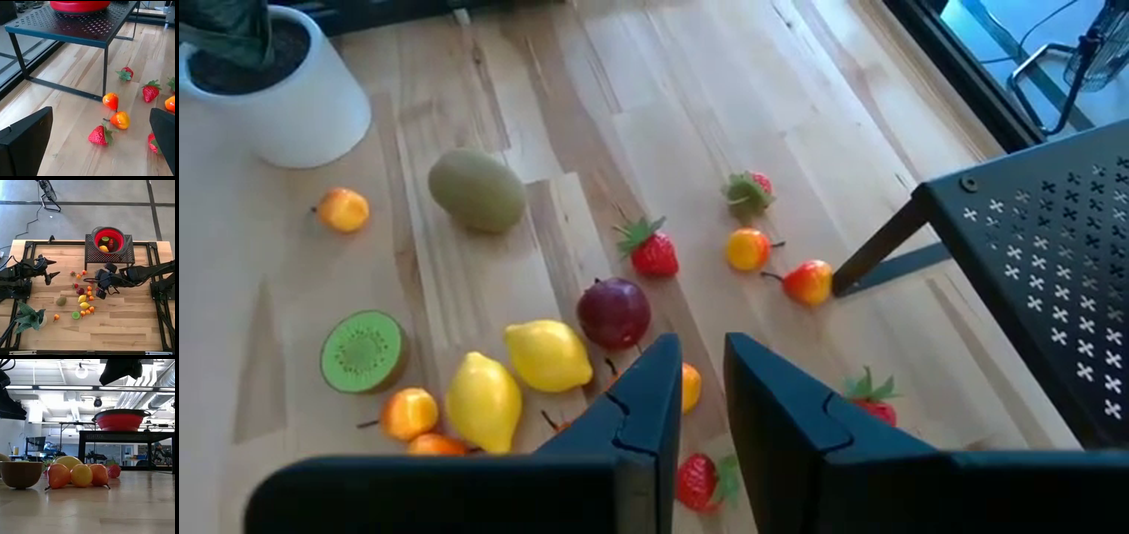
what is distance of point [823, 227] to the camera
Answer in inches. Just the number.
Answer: 15.0
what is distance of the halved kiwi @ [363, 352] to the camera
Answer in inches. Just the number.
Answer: 11.5
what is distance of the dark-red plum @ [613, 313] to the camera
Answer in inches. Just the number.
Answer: 11.9
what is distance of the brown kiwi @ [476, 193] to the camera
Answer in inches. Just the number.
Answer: 13.0
